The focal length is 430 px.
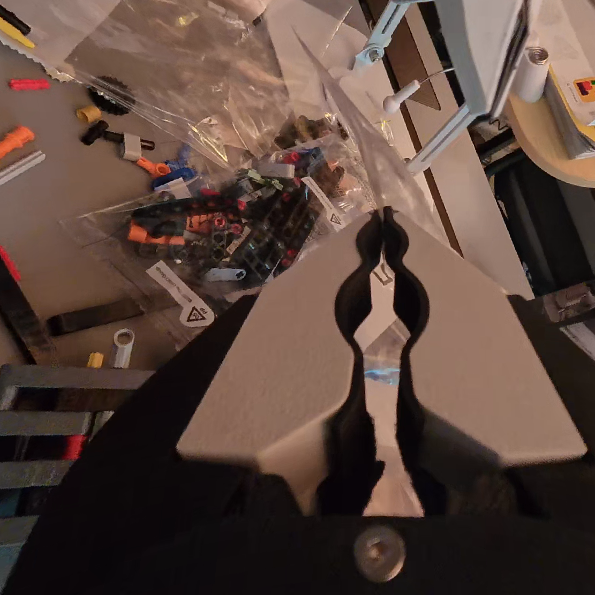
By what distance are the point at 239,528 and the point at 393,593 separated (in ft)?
0.063

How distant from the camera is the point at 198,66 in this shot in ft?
0.939

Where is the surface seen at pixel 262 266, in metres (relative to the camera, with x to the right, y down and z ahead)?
(-0.017, -0.019, 0.247)

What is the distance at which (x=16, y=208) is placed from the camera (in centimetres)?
21.1

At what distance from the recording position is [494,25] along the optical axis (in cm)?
9.0

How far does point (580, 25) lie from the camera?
8.56 inches

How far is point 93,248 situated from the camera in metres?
0.212

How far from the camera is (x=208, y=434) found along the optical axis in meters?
0.073

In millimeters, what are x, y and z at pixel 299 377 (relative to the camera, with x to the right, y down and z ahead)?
(1, 13, 79)

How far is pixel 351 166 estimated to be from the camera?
1.056 feet

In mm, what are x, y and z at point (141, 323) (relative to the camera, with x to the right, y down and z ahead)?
(-70, 10, 226)

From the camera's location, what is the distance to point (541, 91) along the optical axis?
0.223 meters

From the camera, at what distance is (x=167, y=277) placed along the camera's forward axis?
212 millimetres
